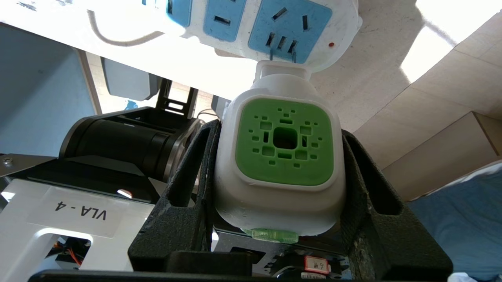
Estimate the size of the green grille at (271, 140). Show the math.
Physical size ≈ 3.8 cm
Edges: (237, 136), (332, 148)
Apparent size = sqrt((332 - 237)^2 + (148 - 136)^2) = 96 px
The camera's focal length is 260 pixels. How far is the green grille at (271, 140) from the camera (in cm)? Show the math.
Distance = focal length * physical size / apparent size = 260 * 3.8 / 96 = 10.3 cm
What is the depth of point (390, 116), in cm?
123.9
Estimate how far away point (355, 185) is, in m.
0.099
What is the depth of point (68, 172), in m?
0.357
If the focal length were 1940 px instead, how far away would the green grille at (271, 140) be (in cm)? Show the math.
Distance = focal length * physical size / apparent size = 1940 * 3.8 / 96 = 76.8 cm
